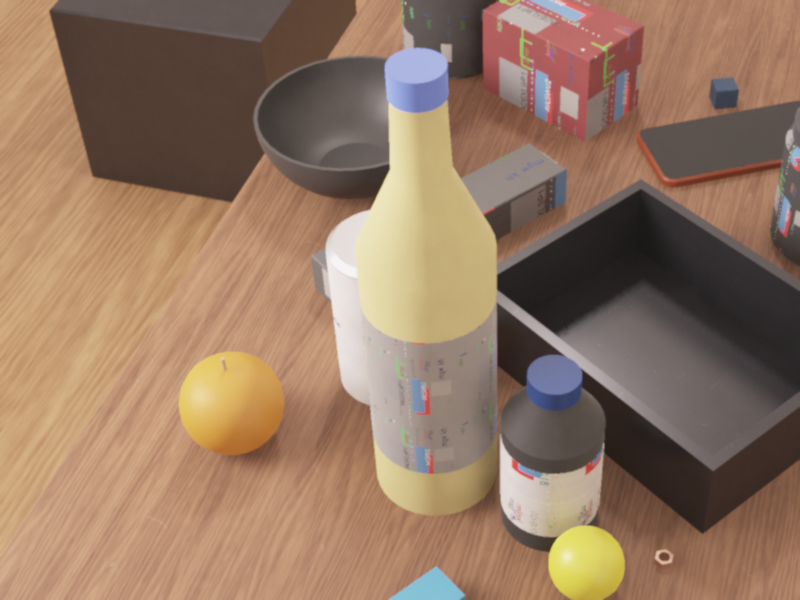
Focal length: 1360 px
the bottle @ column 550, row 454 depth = 29.5 inches.
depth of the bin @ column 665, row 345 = 36.3 inches.
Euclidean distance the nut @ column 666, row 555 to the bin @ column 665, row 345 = 6.8 inches.
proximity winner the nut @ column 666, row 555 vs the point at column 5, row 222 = The nut @ column 666, row 555.
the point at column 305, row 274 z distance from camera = 39.3 inches.
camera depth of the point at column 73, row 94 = 98.1 inches.
